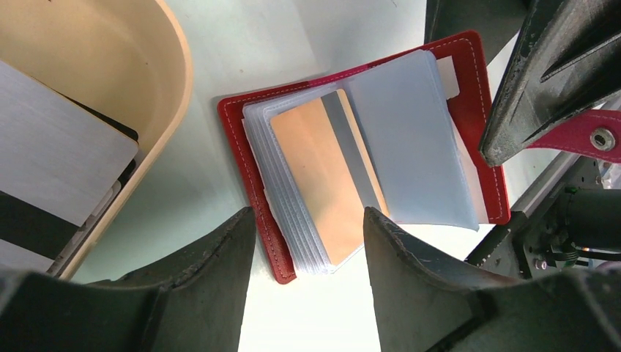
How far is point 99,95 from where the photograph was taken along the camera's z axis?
0.434 ft

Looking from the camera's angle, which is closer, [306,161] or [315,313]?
[306,161]

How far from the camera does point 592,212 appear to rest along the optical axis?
0.31 metres

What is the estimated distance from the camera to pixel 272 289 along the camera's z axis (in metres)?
0.17

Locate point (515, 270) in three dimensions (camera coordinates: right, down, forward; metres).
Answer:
(0.196, 0.090, 0.300)

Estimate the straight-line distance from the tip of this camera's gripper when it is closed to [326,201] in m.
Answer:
0.02

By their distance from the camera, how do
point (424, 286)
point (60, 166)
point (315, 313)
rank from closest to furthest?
point (424, 286) < point (60, 166) < point (315, 313)

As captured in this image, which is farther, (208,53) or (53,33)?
(208,53)

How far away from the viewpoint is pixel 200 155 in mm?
157

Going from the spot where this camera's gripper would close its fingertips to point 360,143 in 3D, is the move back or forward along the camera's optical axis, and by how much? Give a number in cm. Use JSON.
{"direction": "forward", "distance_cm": 3.7}

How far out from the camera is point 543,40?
10.6 cm

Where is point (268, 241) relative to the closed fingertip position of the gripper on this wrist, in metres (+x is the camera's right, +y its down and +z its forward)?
(-0.022, 0.017, 0.019)

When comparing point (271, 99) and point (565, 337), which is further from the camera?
point (271, 99)

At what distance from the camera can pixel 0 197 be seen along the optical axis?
0.10m

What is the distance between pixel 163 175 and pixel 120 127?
0.108 ft

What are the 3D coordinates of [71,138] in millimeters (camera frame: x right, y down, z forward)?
(-84, -13, 109)

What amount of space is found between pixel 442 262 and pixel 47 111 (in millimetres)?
134

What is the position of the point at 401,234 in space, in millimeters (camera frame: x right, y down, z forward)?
(31, 20, 108)

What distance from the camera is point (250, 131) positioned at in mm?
156

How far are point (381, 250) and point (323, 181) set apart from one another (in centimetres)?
6.7

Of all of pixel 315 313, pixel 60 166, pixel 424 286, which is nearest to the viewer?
pixel 424 286

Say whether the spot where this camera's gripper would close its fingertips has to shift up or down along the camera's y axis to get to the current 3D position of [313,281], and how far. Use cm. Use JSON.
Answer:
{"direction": "down", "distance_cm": 4.5}

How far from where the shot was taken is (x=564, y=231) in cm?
32.4

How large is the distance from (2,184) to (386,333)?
13.4cm

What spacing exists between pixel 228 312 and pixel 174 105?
3.10 inches

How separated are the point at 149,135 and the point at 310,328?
138 millimetres

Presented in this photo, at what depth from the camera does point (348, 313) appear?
20.1 cm
